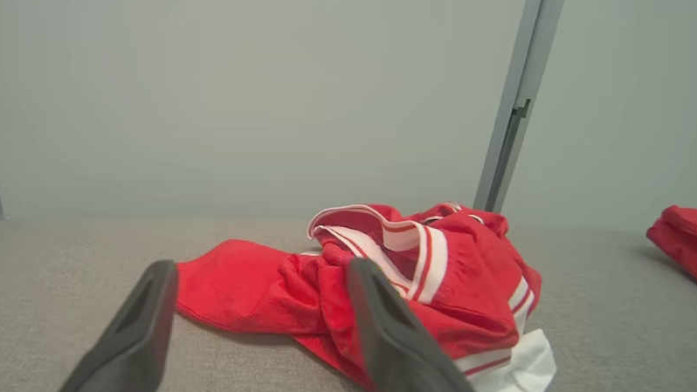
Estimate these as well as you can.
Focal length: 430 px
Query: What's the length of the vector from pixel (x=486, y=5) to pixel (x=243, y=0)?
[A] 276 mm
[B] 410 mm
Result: [B]
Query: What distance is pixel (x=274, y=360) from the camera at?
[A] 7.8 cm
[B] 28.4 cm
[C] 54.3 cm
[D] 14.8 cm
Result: [B]
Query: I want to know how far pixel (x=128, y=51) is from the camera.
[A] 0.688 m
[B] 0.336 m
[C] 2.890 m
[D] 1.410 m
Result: [A]
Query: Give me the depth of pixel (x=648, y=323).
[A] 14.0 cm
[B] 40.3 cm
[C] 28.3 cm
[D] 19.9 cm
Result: [B]
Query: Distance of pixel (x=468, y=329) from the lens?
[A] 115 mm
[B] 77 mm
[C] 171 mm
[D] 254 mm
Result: [D]
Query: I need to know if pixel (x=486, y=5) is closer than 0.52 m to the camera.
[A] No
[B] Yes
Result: [A]
